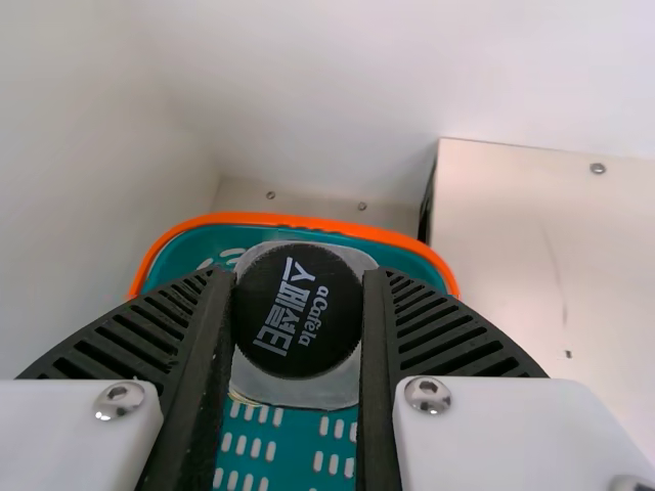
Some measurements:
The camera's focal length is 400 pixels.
the round black cap at 298,312 camera depth: 112 mm
the spot at pixel 622,386 camera distance: 340 mm
depth at the spot at pixel 124,341: 87 mm
the spot at pixel 261,64 distance from viewpoint: 407 mm
depth reading for the spot at pixel 539,297: 375 mm
the spot at pixel 282,35 depth estimate: 372 mm
